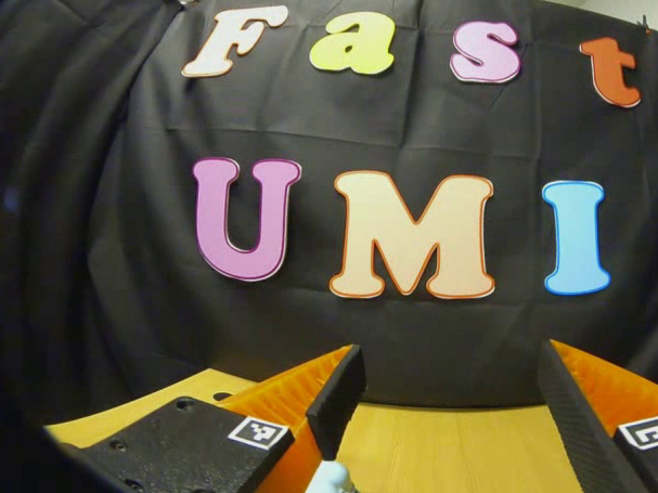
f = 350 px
### Relative to the camera, is the spot at column 525, row 60 nearer than the spot at column 650, row 300?
no

### I want to know how far the spot at column 320, row 324 is from the camera.
roughly 29.5in

### Tell me how far into the scene the spot at column 449, row 89 sits, measured from the camera.
roughly 26.7in

### Say the depth of the spot at column 321, row 313.
roughly 29.4in

### i need the depth for the spot at column 616, row 34
roughly 22.5in

